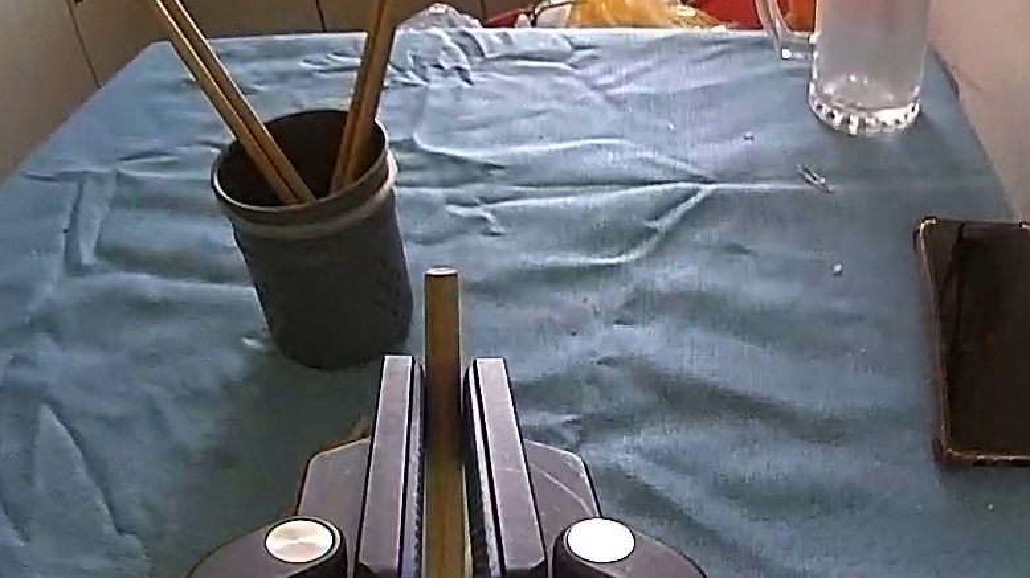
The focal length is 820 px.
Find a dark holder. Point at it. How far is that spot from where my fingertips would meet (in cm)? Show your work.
Where the fingertips would meet: at (436, 393), depth ≈ 12.9 cm
Dark holder: at (328, 261), depth ≈ 35.0 cm
Forward = object depth − fingertip depth = 35.0 − 12.9 = 22.1 cm
Right of the fingertips ≈ -4.5 cm
Down from the fingertips ≈ 0.3 cm
Total distance = √(forward² + right² + down²) = √(22.1² + (-4.5)² + 0.3²) = 22.6 cm
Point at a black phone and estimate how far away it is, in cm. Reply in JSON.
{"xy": [998, 339], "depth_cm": 31.1}
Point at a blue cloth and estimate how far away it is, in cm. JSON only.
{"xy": [72, 404], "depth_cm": 38.3}
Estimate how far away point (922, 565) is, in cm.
24.3
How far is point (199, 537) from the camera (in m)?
0.311
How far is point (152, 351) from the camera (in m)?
0.411
